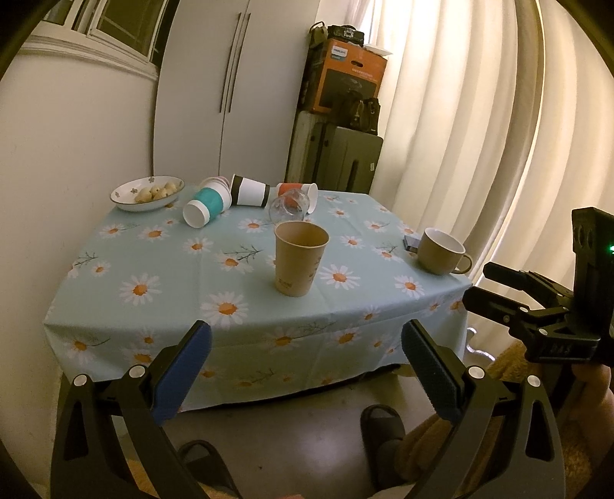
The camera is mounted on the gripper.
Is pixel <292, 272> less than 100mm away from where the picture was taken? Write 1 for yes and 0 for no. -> 0
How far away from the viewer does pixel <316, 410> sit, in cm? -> 55.3cm
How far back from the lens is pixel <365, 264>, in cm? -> 43.0cm
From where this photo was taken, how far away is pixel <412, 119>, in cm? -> 109.3cm
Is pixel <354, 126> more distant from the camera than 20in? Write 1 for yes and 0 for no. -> 1
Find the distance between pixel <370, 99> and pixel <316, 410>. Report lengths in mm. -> 1534mm
